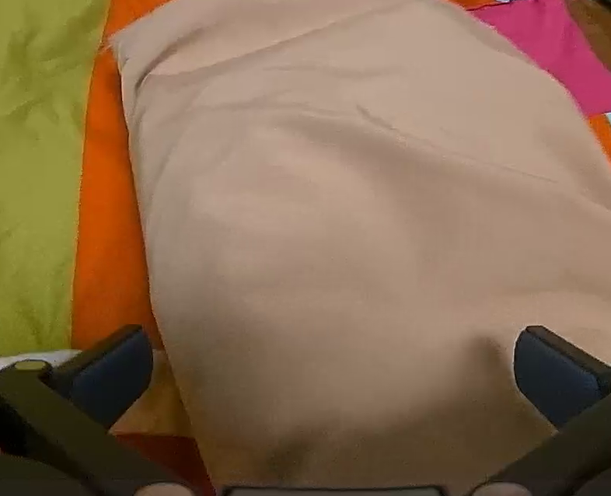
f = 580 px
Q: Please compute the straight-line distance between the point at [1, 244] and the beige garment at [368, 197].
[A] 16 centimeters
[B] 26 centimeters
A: A
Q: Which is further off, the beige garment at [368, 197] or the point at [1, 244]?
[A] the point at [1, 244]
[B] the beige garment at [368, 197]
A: A
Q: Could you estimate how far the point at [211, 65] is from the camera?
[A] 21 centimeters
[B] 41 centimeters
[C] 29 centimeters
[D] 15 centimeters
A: A
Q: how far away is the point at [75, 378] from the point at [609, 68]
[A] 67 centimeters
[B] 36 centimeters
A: B
